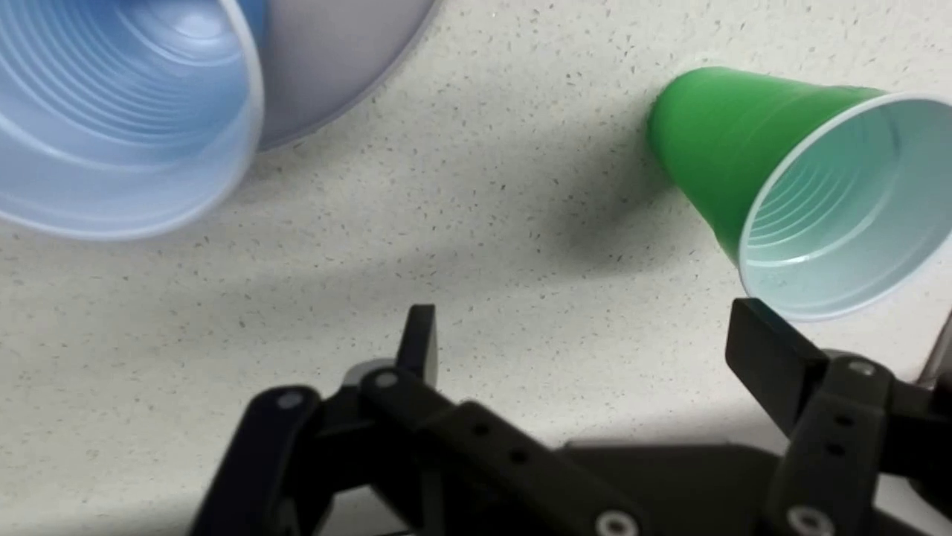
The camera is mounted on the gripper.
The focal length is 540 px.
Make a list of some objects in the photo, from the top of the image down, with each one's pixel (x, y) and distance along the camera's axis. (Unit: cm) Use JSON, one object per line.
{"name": "gray plate", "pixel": [320, 58], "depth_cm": 23.7}
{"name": "blue plastic cup", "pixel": [120, 119], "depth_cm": 18.6}
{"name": "green plastic cup", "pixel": [823, 200], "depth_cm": 24.6}

